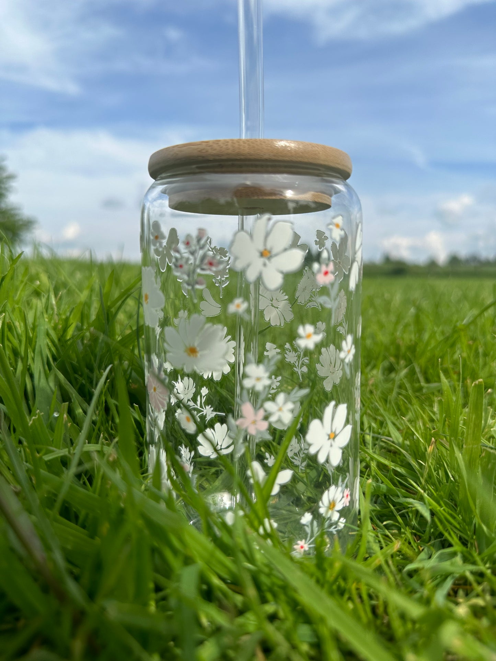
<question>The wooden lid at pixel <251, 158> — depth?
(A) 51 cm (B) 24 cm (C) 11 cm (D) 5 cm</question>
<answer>(B)</answer>
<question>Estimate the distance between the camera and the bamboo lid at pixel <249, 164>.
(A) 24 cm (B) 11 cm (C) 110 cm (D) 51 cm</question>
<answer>(A)</answer>
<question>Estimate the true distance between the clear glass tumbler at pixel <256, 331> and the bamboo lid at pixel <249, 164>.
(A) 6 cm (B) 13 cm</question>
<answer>(A)</answer>
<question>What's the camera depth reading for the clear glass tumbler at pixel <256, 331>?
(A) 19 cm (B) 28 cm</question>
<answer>(B)</answer>
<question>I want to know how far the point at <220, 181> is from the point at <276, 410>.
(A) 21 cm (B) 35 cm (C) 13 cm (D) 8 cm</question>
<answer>(D)</answer>
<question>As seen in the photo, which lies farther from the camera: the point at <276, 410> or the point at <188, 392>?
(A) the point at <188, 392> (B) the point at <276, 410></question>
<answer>(A)</answer>
